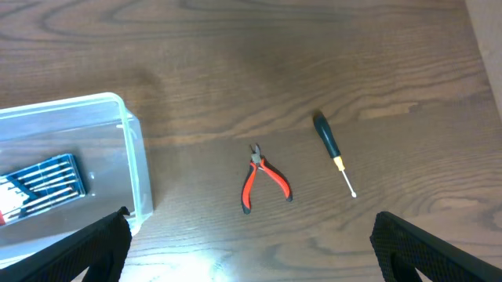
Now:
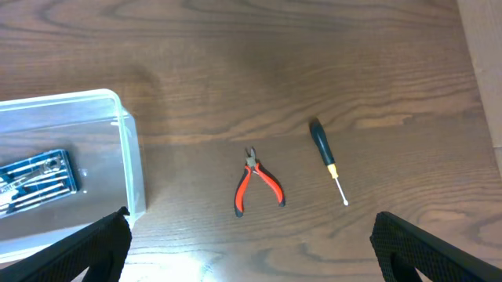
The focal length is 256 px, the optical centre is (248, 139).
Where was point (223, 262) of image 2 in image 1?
[233, 260]
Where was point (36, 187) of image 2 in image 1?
[46, 192]
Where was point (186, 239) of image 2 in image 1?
[195, 238]
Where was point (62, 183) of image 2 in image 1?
[70, 187]
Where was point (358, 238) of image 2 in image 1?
[368, 230]
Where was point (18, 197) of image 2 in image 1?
[29, 202]
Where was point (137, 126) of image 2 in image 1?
[142, 128]
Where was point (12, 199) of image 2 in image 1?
[24, 204]
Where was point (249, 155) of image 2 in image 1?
[254, 151]
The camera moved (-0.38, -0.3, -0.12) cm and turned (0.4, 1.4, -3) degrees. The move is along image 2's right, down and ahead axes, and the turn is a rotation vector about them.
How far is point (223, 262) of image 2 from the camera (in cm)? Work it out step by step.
Match in image 1: (233, 260)
Lens distortion: small
Corrected for the turn = (233, 260) rotated by (-0.4, -1.4, 3) degrees = (220, 261)
Parallax in x = 220 - 223 = -3 px, too small to triangulate
Depth by eye ≈ 40.1 cm
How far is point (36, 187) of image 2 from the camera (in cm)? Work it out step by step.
Match in image 1: (46, 192)
Lens distortion: small
Corrected for the turn = (46, 192) rotated by (-0.4, -1.4, 3) degrees = (33, 184)
Parallax in x = 33 - 36 = -3 px, too small to triangulate
Depth by eye ≈ 36.7 cm
